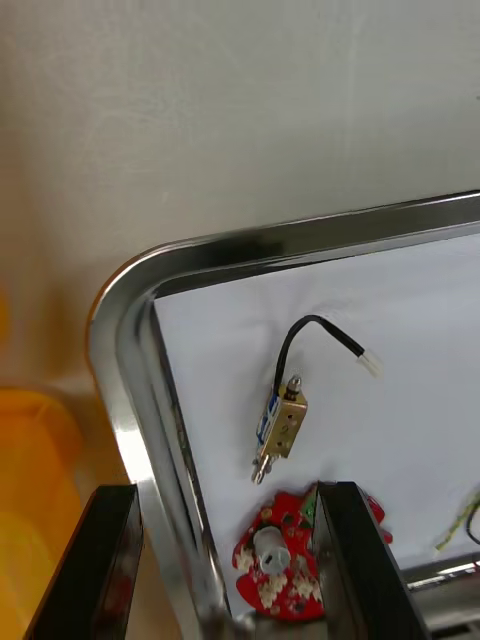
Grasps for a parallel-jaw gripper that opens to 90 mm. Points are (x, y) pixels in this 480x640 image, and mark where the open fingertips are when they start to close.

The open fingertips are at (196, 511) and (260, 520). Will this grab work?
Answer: No

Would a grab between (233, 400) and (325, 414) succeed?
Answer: Yes

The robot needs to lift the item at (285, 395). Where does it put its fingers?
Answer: [[239, 418], [311, 425]]

